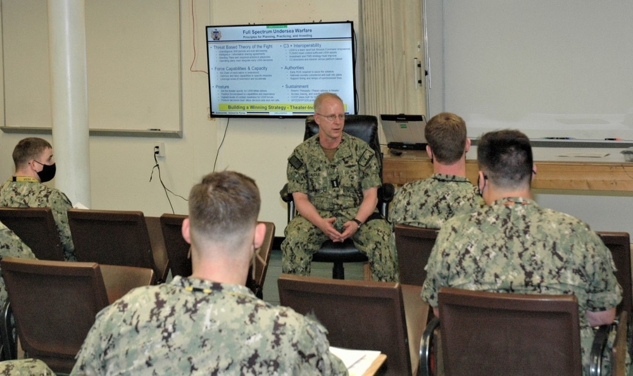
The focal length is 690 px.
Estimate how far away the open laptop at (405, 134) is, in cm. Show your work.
Edge pixels: (380, 123), (426, 123)
True size ~ 34.2 cm
Size in the image = 426 - 380 = 46 px
Distance from the camera = focal length * true size / size in the image = 690 * 34.2 / 46 = 513.0 cm
